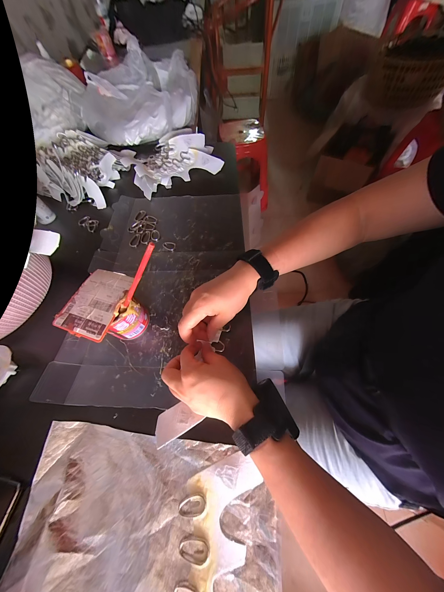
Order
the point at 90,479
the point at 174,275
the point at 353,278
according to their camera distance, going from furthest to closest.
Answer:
the point at 353,278
the point at 174,275
the point at 90,479

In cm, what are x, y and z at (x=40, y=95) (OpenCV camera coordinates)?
(-48.1, -53.1, 53.0)

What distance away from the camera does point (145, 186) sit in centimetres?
46.3

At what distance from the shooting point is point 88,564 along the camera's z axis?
8.59 inches

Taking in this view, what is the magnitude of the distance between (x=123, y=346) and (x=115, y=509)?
0.196m

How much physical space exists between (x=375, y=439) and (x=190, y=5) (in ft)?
5.932

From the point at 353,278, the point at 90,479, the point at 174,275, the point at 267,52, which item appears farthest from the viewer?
the point at 267,52

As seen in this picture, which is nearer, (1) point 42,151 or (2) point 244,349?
(2) point 244,349

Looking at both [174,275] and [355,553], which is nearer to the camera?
[355,553]

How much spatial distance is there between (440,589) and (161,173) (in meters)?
0.695

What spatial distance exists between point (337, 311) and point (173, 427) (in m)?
0.398

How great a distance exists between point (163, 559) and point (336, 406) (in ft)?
0.986

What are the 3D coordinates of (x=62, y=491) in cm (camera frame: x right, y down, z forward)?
(-19.5, 23.9, 24.4)

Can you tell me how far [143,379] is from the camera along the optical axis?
0.301 m

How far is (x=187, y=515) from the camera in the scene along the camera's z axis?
228mm

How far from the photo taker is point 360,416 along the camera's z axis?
0.302m

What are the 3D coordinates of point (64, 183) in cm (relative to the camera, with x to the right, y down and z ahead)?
(-38.8, -27.6, 49.2)

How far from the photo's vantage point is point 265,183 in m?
1.450

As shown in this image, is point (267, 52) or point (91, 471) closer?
point (91, 471)

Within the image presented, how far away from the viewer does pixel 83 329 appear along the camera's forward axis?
0.265 metres

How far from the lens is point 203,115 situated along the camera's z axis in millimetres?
1576

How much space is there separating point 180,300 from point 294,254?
20.0 centimetres

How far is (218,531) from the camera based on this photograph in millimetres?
220
